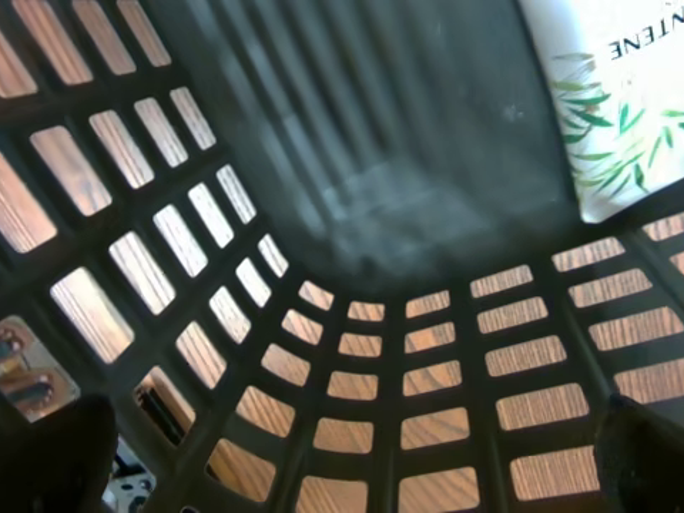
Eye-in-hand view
Query: Could you estimate how far point (596, 193) is from the camera? No need to be exact.
Result: ~8 inches
Query: What's the straight distance from point (426, 30) over to point (612, 195)? No need to be exact.
Result: ~4 inches
Query: Is point (210, 63) out past 10 inches from the camera? Yes or no?
Result: No
Query: What's the length of the vector from point (596, 193) to point (402, 150)? No need to be exact.
Result: ~3 inches
Query: Give me the depth of point (426, 30). No need to be exact.
Result: ~7 inches
